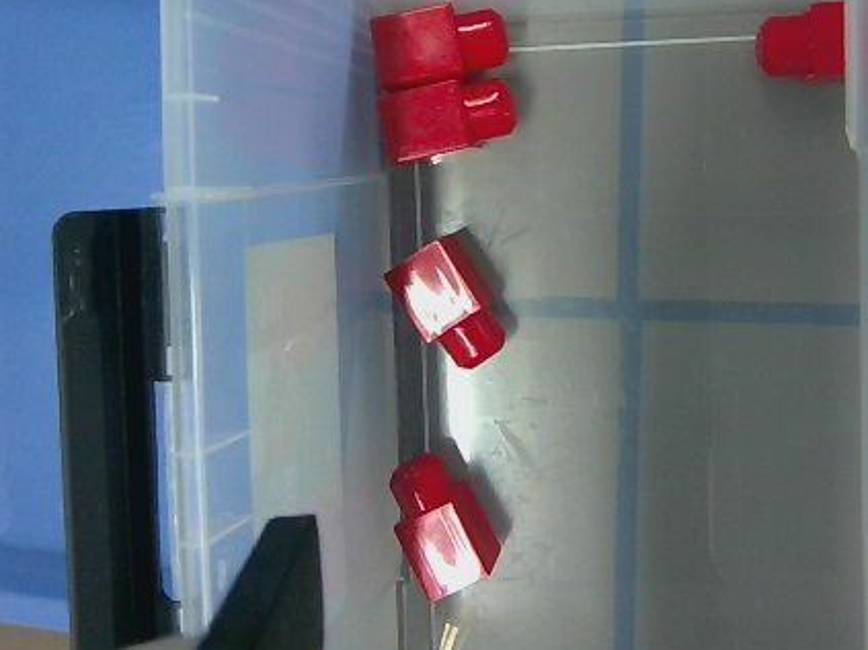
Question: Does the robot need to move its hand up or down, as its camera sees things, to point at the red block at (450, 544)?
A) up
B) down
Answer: B)

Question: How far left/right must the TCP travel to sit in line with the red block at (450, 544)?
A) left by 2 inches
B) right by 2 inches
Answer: A)

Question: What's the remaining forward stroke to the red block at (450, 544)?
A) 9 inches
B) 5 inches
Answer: A)

